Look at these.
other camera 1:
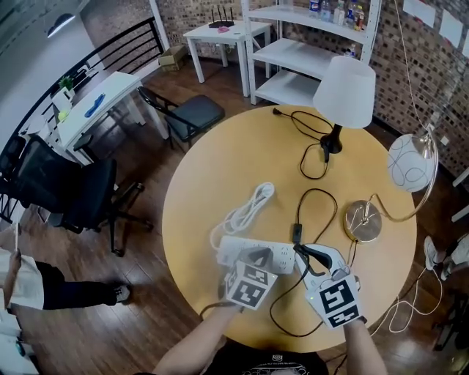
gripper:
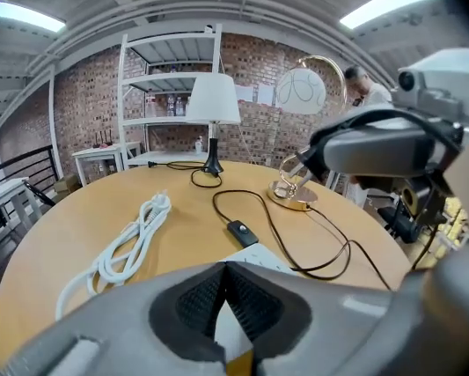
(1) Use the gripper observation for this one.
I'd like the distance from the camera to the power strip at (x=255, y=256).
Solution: 15.0 centimetres.
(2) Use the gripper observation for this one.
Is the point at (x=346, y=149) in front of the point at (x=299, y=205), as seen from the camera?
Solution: Yes.
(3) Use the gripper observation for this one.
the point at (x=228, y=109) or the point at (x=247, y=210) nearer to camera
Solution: The point at (x=247, y=210).
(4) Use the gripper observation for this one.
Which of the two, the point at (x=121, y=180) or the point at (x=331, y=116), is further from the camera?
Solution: The point at (x=331, y=116).
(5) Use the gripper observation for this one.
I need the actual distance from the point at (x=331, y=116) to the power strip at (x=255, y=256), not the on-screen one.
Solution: 281.4 centimetres.
